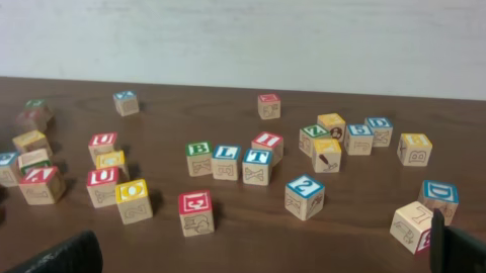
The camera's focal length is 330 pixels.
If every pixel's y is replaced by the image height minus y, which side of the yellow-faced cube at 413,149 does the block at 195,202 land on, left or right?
left
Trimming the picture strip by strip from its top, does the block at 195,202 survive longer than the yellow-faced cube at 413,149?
yes
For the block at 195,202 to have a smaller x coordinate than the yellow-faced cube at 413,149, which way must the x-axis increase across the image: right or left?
right
